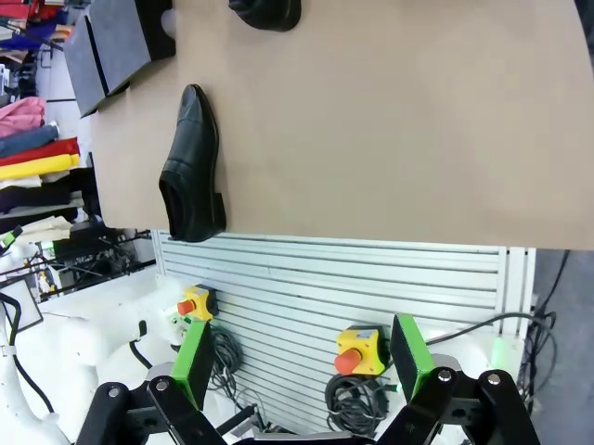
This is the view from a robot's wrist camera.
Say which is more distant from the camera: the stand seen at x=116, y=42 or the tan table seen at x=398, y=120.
the stand
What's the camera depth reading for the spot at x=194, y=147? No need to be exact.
526 millimetres
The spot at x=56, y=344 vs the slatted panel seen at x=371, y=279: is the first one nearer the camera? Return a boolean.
false
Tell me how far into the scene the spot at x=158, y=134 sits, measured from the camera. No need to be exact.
672 millimetres
